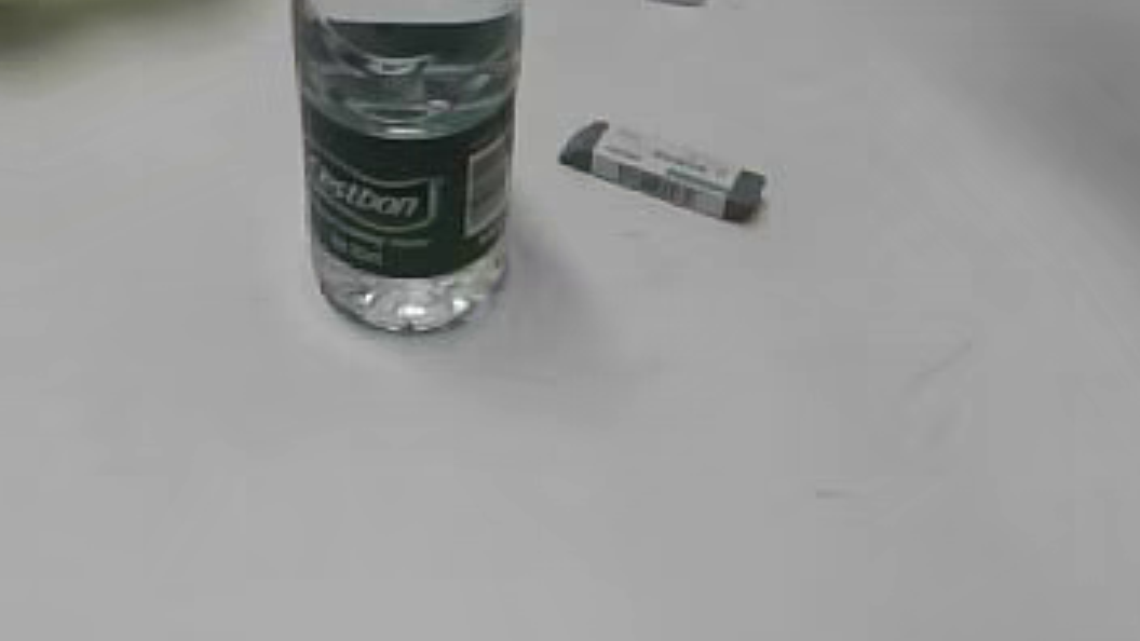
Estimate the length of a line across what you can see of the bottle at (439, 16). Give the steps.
True size ≈ 5.4 cm
Opposite edges: (296, 16), (523, 16)
Size in pixels = 523 − 296 = 227 px
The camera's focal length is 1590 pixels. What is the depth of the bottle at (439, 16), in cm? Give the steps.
Depth = focal length × true size / size in pixels = 1590 × 5.4 / 227 = 37.8 cm
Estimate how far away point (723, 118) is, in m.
0.519
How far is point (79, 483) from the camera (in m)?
0.422
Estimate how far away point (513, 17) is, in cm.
38.5
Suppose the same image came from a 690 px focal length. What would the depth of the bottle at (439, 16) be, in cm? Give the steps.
Depth = focal length × true size / size in pixels = 690 × 5.4 / 227 = 16.4 cm
